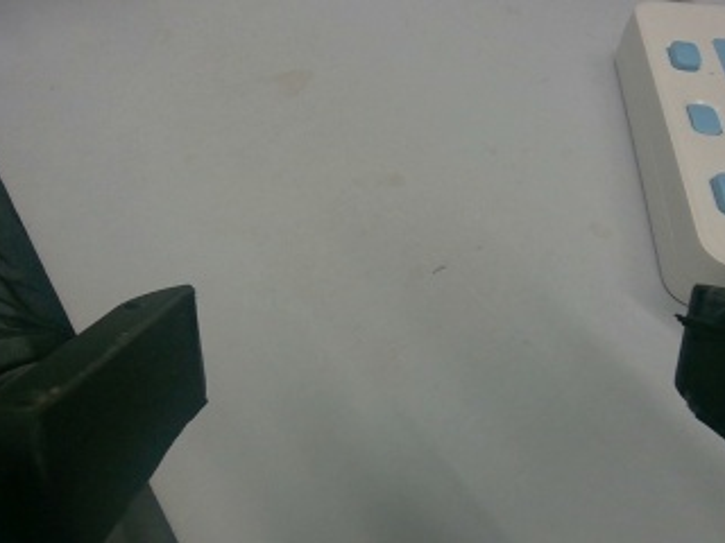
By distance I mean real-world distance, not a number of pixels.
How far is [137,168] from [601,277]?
0.202 meters

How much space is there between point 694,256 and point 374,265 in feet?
0.370

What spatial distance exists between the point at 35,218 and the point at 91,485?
0.182m

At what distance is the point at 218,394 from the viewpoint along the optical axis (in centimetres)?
16.4

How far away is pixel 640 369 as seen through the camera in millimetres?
162

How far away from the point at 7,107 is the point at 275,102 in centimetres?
13.1

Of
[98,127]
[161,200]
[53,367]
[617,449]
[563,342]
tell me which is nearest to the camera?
[53,367]

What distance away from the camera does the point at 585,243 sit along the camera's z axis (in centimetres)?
19.3

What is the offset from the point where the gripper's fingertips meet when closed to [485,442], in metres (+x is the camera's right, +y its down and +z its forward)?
(0.022, 0.047, 0.040)

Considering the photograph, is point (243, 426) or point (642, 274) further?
point (642, 274)

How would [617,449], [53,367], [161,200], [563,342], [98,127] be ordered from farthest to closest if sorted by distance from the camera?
1. [98,127]
2. [161,200]
3. [563,342]
4. [617,449]
5. [53,367]

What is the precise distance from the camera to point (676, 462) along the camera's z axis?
144 millimetres

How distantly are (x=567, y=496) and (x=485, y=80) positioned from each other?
0.658 feet

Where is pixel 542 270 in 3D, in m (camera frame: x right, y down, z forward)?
(0.070, 0.000, 0.186)

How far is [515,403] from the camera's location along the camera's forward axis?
15.8cm

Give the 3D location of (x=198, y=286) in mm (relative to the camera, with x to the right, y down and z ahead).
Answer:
(-61, 5, 189)

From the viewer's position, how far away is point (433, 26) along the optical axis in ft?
0.926

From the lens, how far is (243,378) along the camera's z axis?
0.549ft

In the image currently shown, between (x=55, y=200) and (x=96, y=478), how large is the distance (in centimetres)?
18.6

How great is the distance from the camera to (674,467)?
0.471ft

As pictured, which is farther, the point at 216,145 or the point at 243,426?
the point at 216,145

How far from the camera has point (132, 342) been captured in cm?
7.3

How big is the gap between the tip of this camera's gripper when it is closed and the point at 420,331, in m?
0.064

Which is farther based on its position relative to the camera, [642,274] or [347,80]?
[347,80]

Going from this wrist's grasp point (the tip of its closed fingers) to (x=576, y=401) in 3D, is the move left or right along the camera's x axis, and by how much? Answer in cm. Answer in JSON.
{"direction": "right", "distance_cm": 5.4}

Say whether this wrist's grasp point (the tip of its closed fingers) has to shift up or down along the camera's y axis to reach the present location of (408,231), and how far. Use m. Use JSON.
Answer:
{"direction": "up", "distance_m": 0.022}

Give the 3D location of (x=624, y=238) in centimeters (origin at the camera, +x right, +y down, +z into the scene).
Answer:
(10.6, -1.3, 19.3)
